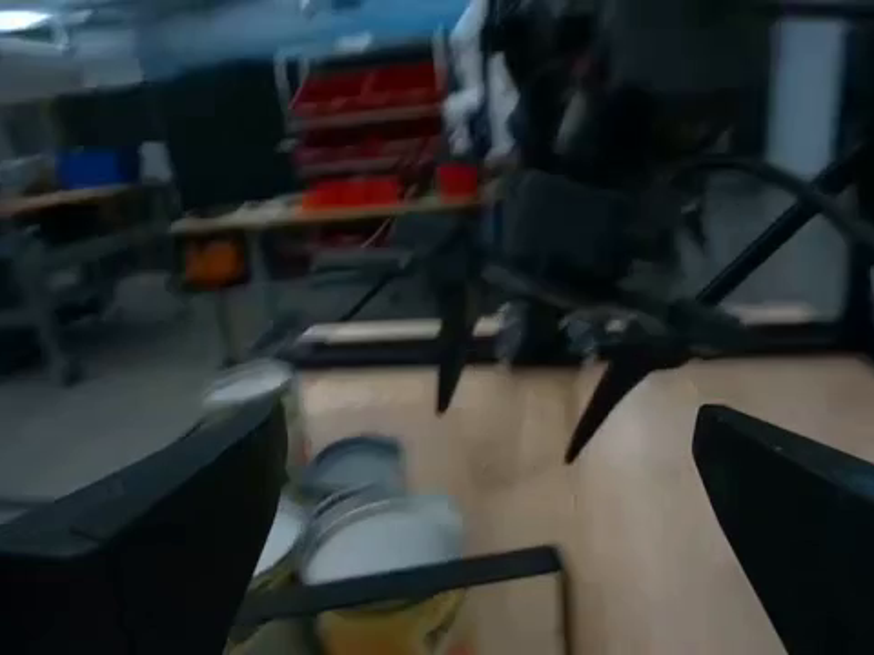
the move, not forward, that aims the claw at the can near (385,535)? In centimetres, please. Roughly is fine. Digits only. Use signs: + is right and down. -4, 12
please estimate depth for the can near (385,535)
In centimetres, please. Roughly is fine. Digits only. 26
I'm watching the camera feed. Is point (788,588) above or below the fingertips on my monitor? below
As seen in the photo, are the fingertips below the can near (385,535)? no
